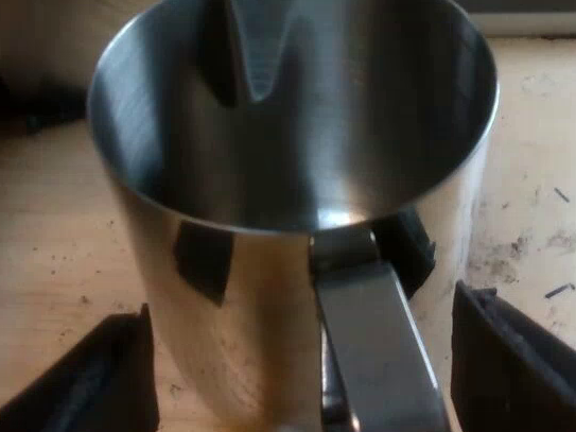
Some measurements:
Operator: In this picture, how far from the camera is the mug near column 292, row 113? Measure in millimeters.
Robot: 177
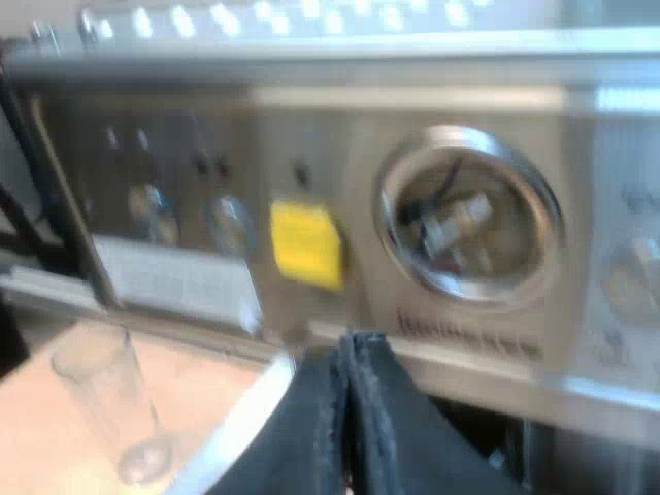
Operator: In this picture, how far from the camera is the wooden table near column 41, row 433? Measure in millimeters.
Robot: 529
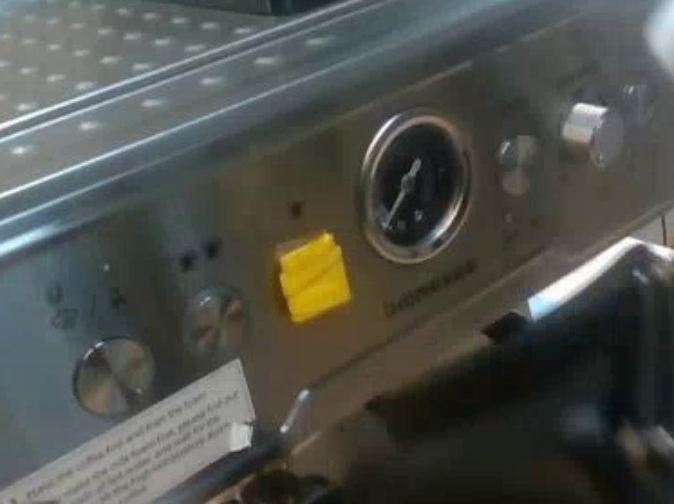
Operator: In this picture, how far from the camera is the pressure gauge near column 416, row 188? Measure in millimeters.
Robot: 320
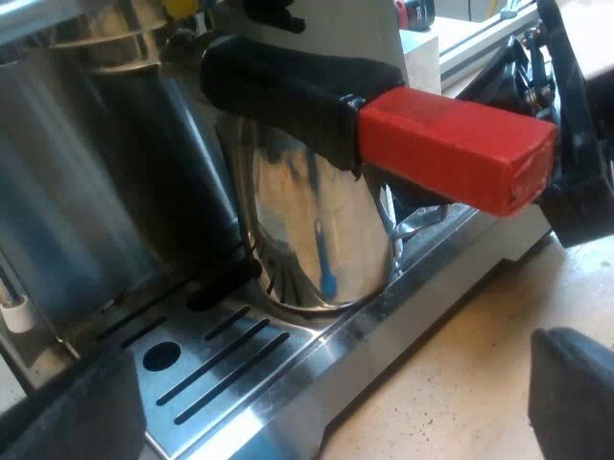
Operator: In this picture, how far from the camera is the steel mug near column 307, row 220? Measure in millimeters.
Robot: 260
